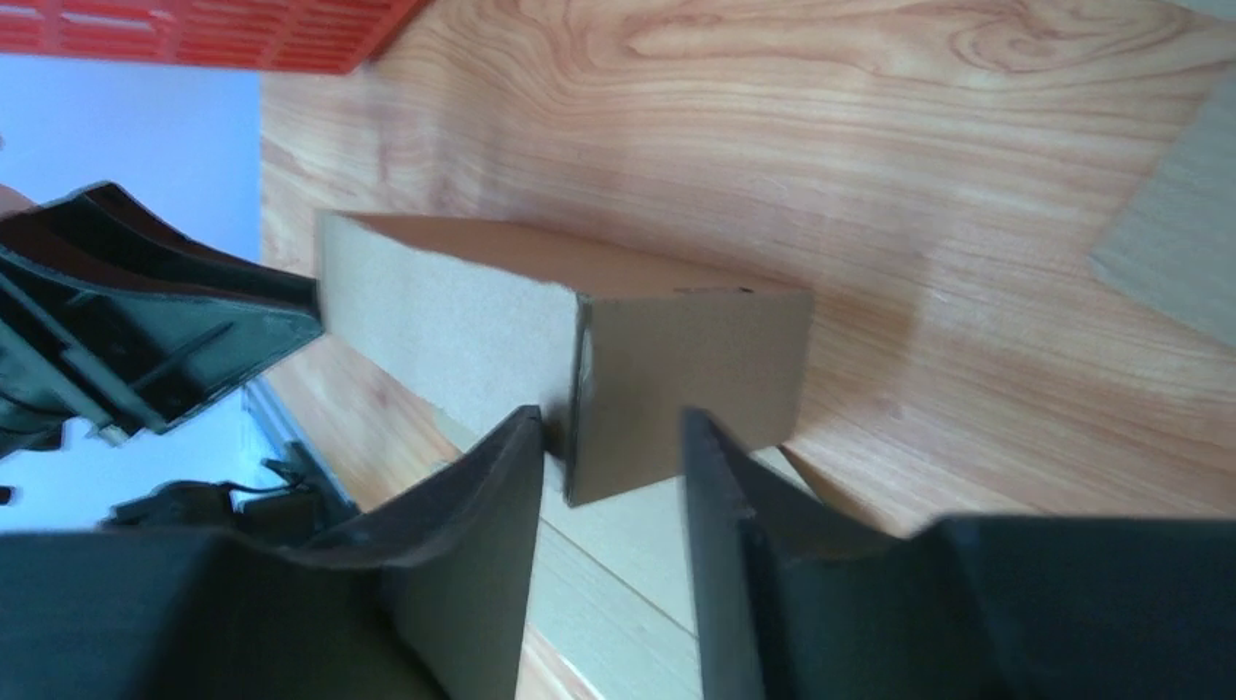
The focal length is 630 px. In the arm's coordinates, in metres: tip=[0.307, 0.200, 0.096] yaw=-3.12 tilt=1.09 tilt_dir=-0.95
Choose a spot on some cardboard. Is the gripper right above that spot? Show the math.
Cardboard: at (507, 314)
Spot straight below the gripper: (784, 390)
Offset right in the picture ≈ -0.017 m
Offset up in the picture ≈ 0.025 m
Picture right, in the arm's axes = (cos(yaw), sin(yaw)) = (cos(-3.12), sin(-3.12)) = (-1.000, -0.022)
Picture up, in the arm's axes = (-sin(yaw), cos(yaw)) = (0.022, -1.000)
Move = offset right × picture right + offset up × picture up = -0.017 × (-1.000, -0.022) + 0.025 × (0.022, -1.000) = (0.018, -0.025) m
Target = tip + move = (0.307, 0.200) + (0.018, -0.025) = (0.325, 0.175) m
Length of the move = √(0.018² + (-0.025)²) = 0.031 m
Lined up (within 0.02 m)? 0.031 ≥ 0.02, so no
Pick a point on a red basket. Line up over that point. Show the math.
Red basket: at (264, 35)
Spot straight below the gripper: (784, 390)
Offset right in the picture ≈ -0.284 m
Offset up in the picture ≈ 0.184 m
Picture right, in the arm's axes = (cos(yaw), sin(yaw)) = (cos(-3.12), sin(-3.12)) = (-1.000, -0.022)
Picture up, in the arm's axes = (-sin(yaw), cos(yaw)) = (0.022, -1.000)
Move = offset right × picture right + offset up × picture up = -0.284 × (-1.000, -0.022) + 0.184 × (0.022, -1.000) = (0.288, -0.178) m
Target = tip + move = (0.307, 0.200) + (0.288, -0.178) = (0.595, 0.022) m
Length of the move = √(0.288² + (-0.178)²) = 0.339 m
Lined up to begin with (within 0.02 m)? 0.339 ≥ 0.02, so no
